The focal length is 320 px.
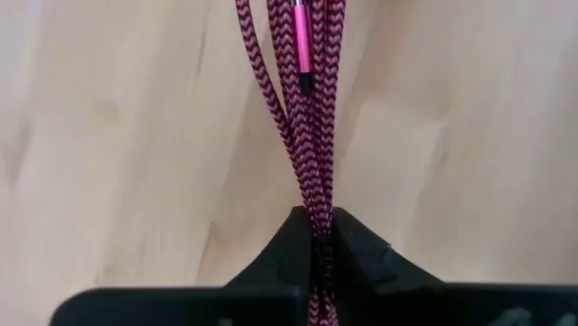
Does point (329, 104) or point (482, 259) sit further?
point (482, 259)

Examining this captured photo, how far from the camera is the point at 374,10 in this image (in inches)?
5.28

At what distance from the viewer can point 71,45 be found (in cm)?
13.1

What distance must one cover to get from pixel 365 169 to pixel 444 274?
61mm

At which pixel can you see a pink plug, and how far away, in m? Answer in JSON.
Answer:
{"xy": [302, 44], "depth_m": 0.091}

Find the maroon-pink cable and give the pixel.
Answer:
(310,102)

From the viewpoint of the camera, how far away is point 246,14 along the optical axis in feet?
0.304

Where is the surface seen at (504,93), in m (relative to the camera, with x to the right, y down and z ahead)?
(0.095, -0.031, 0.139)

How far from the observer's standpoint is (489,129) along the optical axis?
13.9 cm

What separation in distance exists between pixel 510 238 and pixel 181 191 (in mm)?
149

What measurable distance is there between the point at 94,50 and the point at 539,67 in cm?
19.0

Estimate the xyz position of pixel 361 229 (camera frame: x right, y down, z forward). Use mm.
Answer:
(20, 18, 87)

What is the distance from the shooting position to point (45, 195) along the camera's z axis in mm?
135

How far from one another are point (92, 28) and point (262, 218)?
10.5 cm

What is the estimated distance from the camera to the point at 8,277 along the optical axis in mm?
137

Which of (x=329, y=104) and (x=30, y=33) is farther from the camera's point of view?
(x=30, y=33)

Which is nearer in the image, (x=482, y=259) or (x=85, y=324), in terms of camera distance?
(x=85, y=324)

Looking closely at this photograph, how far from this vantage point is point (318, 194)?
3.59 inches

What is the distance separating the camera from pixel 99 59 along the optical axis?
132mm
